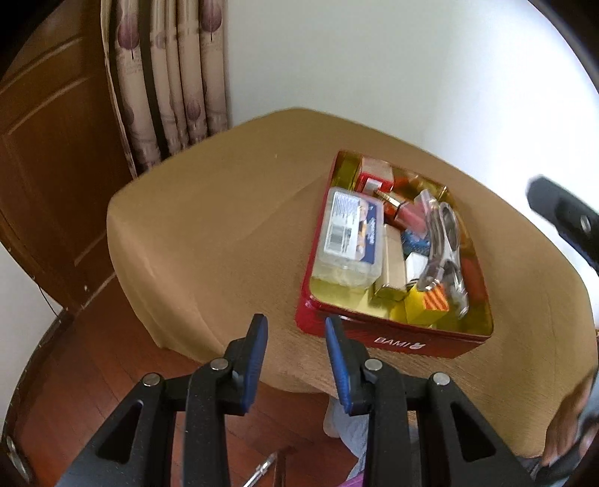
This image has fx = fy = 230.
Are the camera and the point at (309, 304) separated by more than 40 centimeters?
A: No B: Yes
A
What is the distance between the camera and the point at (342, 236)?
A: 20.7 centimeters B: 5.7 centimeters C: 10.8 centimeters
A
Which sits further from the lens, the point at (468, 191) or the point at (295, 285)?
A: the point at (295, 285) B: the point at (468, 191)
B
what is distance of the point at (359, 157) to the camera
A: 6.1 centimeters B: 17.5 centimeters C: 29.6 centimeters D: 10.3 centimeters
C
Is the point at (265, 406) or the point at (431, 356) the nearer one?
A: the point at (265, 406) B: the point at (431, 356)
B
